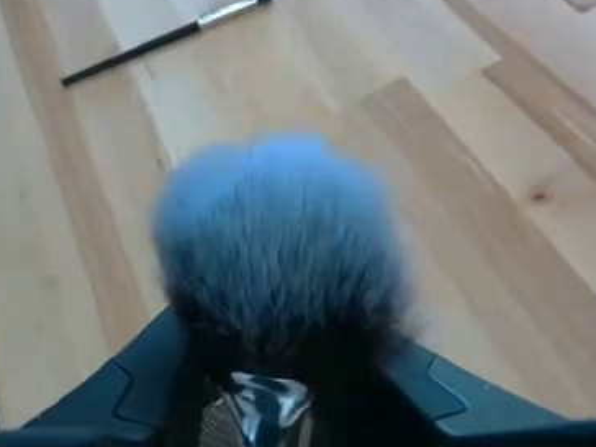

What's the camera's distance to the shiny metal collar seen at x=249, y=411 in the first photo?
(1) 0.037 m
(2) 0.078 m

(2) 0.078 m

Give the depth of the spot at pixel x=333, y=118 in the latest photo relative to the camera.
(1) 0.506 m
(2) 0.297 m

(2) 0.297 m

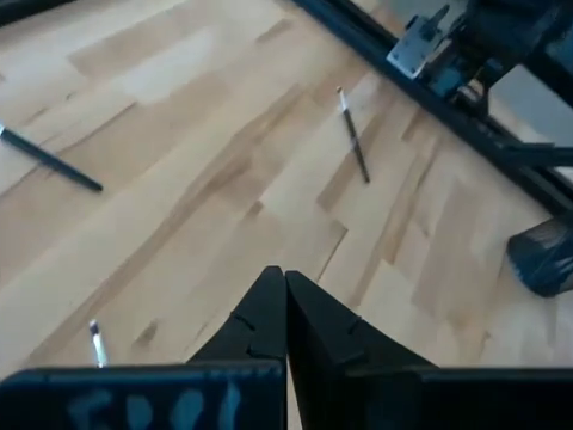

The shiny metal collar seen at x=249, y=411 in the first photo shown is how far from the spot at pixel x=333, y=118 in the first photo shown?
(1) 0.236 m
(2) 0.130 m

(1) 0.236 m

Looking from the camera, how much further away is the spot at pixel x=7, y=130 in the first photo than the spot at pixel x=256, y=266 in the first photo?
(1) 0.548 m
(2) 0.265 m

(2) 0.265 m

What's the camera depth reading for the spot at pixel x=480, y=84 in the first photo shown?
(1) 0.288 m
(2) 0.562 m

(1) 0.288 m

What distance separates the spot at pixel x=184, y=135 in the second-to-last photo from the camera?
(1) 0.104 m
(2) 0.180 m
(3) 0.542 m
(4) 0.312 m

(4) 0.312 m

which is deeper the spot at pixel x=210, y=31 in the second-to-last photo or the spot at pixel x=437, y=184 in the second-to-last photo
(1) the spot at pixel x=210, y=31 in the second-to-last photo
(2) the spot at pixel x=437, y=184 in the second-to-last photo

(1) the spot at pixel x=210, y=31 in the second-to-last photo

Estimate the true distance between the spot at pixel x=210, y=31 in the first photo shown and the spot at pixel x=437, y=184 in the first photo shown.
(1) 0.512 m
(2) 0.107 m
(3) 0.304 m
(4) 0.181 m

(4) 0.181 m

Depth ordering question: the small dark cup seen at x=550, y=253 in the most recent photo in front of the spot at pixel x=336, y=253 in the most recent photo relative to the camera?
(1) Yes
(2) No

(2) No

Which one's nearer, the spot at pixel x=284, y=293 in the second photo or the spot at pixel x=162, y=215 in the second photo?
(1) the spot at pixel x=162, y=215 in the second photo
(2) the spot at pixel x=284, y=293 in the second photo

(2) the spot at pixel x=284, y=293 in the second photo

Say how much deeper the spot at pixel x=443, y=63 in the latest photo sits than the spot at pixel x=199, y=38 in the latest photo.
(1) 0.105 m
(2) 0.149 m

(1) 0.105 m

